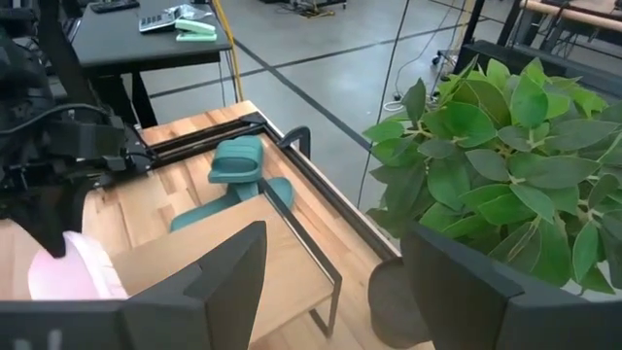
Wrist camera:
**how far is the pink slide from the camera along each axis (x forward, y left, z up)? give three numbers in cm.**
[30.8, 23.0, -9.9]

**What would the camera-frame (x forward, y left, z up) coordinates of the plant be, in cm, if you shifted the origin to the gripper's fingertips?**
[8.0, -10.6, 2.2]

